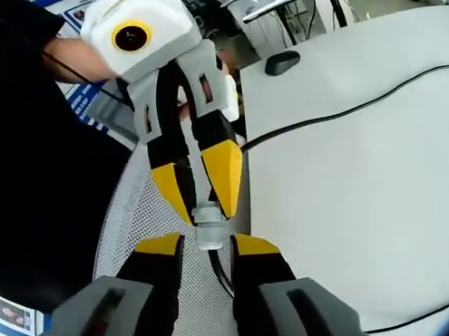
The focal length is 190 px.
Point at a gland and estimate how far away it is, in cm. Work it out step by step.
Location: (210, 225)
Edges: (195, 228), (226, 223)
Apparent size = sqrt((226 - 195)^2 + (228 - 223)^2) = 31 px
Physical size ≈ 2.0 cm
Distance = focal length * physical size / apparent size = 190 * 2.0 / 31 = 12.3 cm
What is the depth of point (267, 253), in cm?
7.5
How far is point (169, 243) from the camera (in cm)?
9.2
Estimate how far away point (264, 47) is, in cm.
162.8
